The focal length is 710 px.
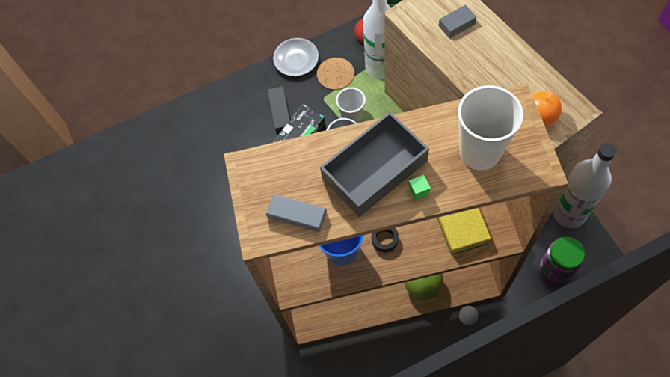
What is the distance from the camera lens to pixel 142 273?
1.586 metres

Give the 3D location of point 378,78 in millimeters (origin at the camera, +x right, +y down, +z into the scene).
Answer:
(109, -274, 1754)

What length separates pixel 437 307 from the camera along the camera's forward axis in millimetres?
1497

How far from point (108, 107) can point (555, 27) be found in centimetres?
178.8

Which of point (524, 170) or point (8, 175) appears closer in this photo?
point (524, 170)

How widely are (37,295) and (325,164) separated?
0.925 metres

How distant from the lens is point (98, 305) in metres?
1.561

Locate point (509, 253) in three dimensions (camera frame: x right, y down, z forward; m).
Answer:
(0.308, 0.116, 1.246)

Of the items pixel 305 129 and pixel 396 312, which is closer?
pixel 396 312

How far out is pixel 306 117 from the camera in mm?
1634

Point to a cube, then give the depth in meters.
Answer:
(419, 187), 0.981 meters

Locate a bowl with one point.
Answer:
(295, 57)

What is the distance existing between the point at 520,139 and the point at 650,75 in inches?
75.21

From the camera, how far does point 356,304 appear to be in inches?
59.49

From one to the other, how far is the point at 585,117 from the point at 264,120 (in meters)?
0.760

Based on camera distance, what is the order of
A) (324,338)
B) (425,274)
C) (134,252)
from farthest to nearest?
1. (134,252)
2. (324,338)
3. (425,274)

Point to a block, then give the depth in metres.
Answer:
(296,213), 0.982 metres

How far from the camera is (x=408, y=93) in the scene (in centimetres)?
161.7

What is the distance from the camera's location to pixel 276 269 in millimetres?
1261

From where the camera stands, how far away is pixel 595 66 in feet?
8.835
